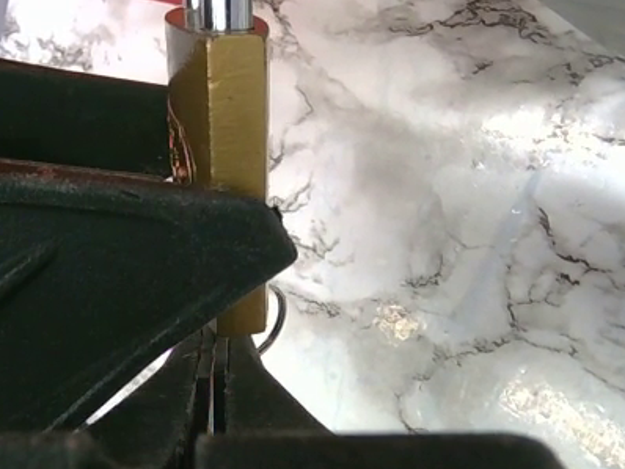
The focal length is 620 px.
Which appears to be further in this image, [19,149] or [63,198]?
[19,149]

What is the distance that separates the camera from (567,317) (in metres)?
0.216

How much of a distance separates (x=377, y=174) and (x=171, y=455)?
21.2cm

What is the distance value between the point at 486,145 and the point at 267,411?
0.177 metres

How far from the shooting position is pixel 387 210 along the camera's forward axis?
264 mm

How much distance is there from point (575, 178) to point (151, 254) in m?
0.172

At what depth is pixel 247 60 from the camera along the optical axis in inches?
3.53

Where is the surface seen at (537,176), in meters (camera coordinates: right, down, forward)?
(0.078, -0.020, 0.225)

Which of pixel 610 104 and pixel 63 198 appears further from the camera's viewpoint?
pixel 610 104

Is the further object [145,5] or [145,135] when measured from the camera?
[145,5]

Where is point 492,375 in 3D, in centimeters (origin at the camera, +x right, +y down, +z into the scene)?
(6.5, 5.2, 23.1)

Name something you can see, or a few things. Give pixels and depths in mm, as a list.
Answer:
- padlock (219, 156): 94 mm
- key (223, 347): 118 mm

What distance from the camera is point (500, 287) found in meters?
0.231

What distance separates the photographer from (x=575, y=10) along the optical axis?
149 millimetres

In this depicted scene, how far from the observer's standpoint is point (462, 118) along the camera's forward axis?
246mm

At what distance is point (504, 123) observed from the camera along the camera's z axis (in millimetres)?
234

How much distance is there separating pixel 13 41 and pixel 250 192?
1.731ft

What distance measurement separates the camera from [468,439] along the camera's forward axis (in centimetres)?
3.5
